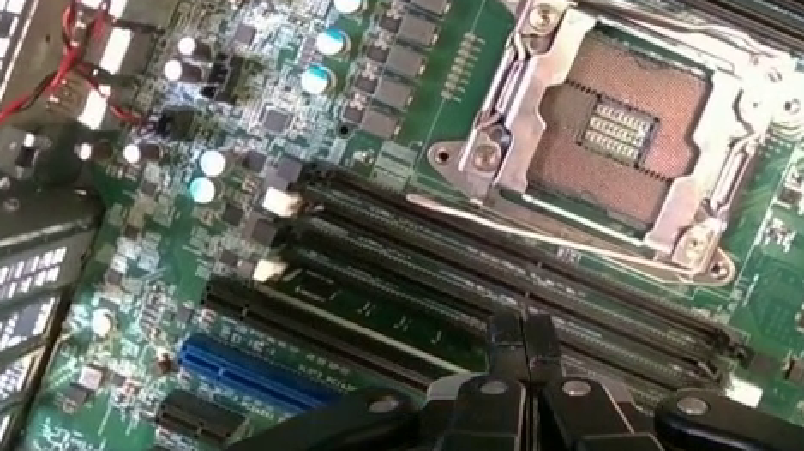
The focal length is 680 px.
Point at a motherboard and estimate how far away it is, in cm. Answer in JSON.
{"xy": [499, 48], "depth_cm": 21.1}
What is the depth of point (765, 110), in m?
0.205
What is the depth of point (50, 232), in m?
0.195
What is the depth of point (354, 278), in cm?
20.7
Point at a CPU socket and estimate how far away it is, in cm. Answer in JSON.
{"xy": [614, 139], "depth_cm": 21.0}
